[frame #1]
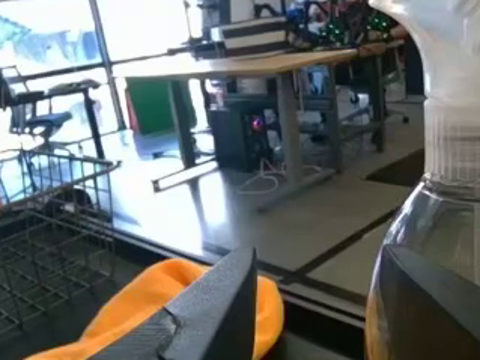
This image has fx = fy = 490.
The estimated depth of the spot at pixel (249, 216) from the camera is 3.06 m.
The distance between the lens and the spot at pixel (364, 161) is 3.70 m.
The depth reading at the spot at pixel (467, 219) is 0.13 m.
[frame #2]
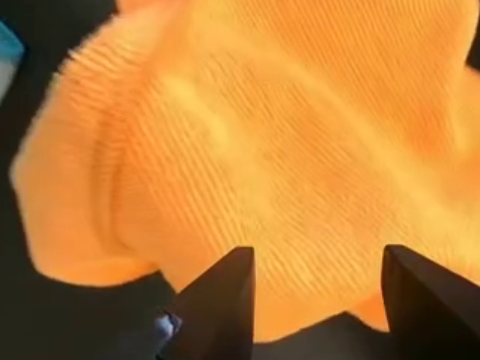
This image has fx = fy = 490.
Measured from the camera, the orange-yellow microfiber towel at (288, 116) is 0.16 m away.
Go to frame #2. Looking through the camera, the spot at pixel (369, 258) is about 0.16 m away.
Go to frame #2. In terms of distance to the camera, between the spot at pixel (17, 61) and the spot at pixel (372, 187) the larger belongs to the spot at pixel (17, 61).
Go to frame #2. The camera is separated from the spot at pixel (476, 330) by 0.07 m.
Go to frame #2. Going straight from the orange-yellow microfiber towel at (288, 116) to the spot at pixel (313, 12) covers 0.04 m.
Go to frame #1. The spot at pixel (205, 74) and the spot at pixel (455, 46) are 3.06 m apart.
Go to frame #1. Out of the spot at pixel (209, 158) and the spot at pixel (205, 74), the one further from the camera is the spot at pixel (209, 158).
